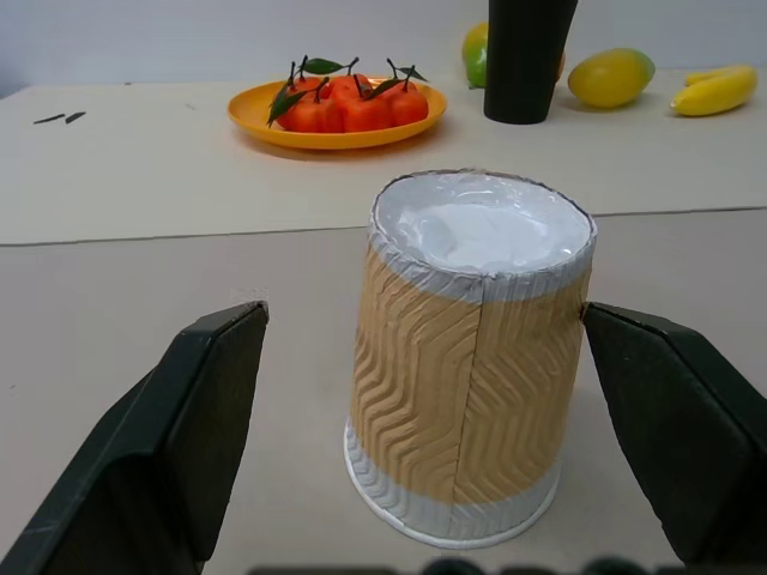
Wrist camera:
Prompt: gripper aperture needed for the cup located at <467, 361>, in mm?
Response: It measures about 57 mm.

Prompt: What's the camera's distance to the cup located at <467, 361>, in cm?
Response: That's 10.4 cm.

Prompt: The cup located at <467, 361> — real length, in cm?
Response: 10.4 cm or so.

